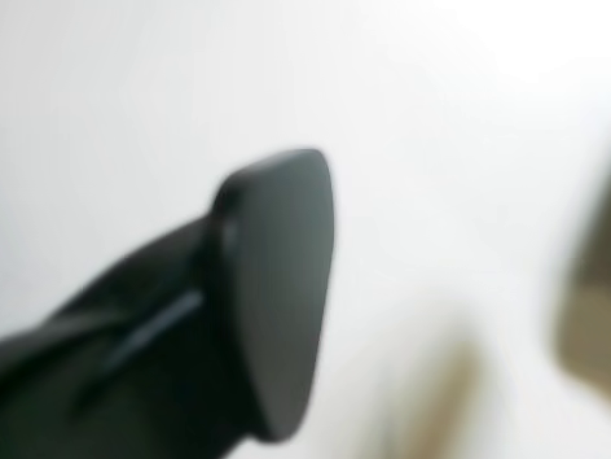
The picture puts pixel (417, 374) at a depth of 7 in.
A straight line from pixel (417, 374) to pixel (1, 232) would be 4 in long.
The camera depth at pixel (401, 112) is 7 in.
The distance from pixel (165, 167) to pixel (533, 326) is 4 in.
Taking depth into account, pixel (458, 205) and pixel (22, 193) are 4 in apart.
